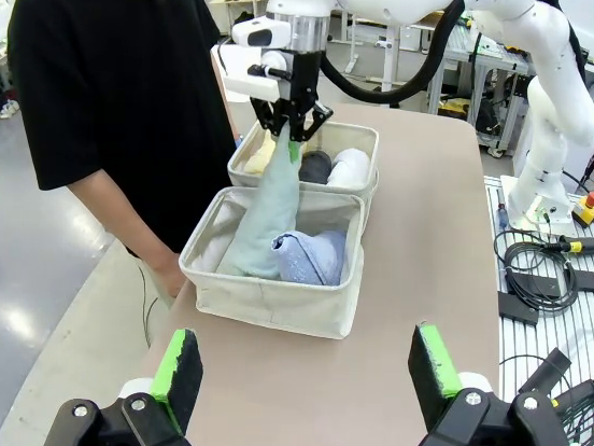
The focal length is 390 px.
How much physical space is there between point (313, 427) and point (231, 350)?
0.617 feet

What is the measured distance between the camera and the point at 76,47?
49.0cm

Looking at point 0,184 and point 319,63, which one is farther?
point 0,184

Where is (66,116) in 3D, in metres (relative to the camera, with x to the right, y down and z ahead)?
(-0.356, -0.166, 0.514)

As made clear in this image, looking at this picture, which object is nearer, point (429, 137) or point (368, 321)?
point (368, 321)

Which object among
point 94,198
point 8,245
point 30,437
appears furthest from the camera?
point 8,245

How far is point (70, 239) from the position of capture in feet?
6.852

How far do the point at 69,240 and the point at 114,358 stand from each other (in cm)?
92.6

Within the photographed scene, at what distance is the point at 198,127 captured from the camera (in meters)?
0.750

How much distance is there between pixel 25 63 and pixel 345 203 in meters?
0.589

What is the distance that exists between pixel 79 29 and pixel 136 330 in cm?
146.6

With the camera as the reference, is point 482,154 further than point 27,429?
Yes

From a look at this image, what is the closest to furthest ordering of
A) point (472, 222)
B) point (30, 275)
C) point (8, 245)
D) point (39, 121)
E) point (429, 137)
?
point (39, 121), point (472, 222), point (429, 137), point (30, 275), point (8, 245)

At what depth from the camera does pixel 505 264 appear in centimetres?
89.9

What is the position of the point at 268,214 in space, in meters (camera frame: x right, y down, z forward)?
(-0.044, -0.013, 0.600)

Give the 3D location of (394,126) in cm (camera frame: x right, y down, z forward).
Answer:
(28.6, -28.4, 110.1)

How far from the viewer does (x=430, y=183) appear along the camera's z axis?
0.911m

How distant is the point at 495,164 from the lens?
7.458ft

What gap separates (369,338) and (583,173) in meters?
2.156

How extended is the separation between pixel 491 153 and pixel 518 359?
6.360 ft

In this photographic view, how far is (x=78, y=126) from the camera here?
539 mm

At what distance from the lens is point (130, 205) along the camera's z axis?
0.698m

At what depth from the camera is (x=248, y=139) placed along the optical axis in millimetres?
838
